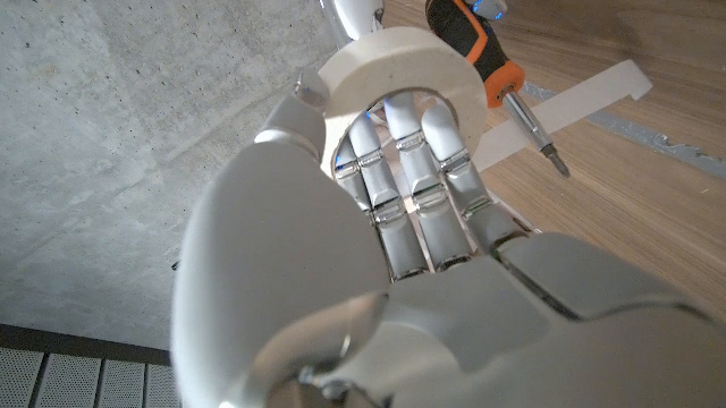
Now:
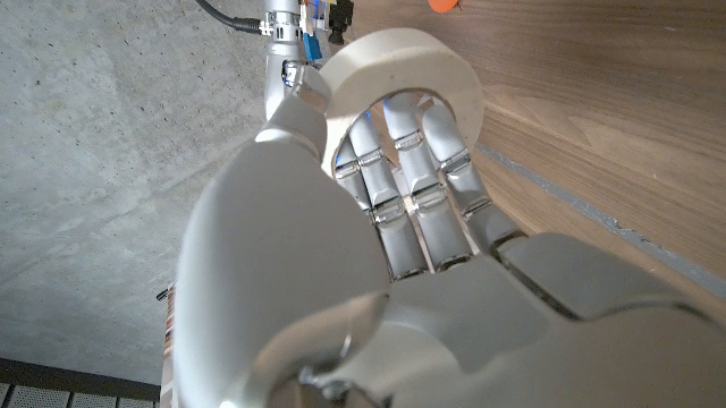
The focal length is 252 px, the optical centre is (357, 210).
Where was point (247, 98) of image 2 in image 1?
[246, 56]
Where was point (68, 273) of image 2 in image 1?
[85, 247]
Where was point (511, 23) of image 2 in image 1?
out of view
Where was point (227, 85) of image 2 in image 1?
[223, 42]
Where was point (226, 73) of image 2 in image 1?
[221, 28]
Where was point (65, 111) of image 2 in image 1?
[59, 76]
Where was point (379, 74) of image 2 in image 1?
moved
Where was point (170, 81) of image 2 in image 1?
[164, 39]
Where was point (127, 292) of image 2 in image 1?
[144, 265]
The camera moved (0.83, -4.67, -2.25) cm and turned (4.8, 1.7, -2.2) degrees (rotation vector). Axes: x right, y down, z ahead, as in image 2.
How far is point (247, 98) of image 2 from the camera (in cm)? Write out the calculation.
Match in image 1: (246, 56)
Lens distortion: small, but non-square pixels can throw off triangulation
Estimated depth ~ 83.6 cm
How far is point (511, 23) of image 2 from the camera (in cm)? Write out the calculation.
Match in image 1: out of view, so can't triangulate
Estimated depth ~ 29.5 cm
